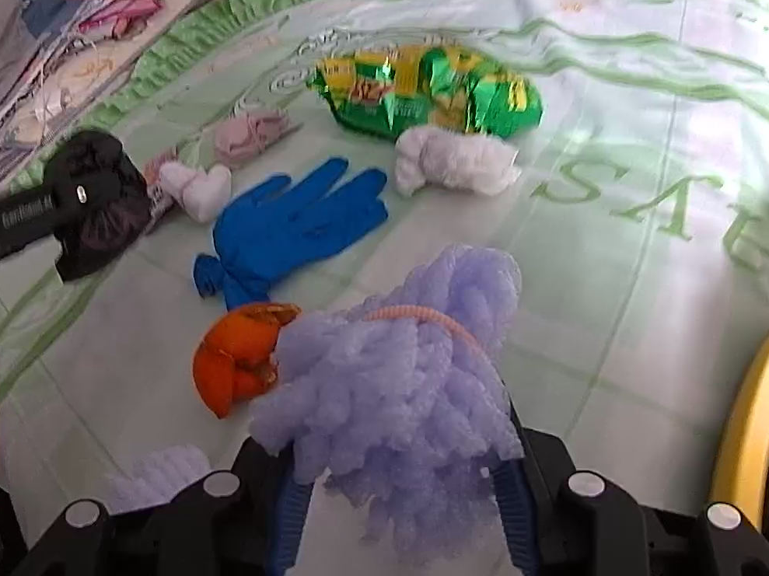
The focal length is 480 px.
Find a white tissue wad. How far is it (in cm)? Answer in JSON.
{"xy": [457, 161], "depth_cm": 28.0}
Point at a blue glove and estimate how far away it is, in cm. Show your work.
Pixel: (294, 227)
Edges: (195, 284), (376, 168)
Size in the image = sqrt((376 - 195)^2 + (284 - 168)^2) = 215 px
True size ≈ 15.0 cm
Distance = focal length * true size / size in the image = 480 * 15.0 / 215 = 33.5 cm
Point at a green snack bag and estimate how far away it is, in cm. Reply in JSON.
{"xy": [426, 91], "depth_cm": 32.8}
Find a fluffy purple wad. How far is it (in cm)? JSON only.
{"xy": [403, 375], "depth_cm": 8.6}
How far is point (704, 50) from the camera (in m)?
0.341
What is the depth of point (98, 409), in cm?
26.3
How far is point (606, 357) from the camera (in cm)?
20.4
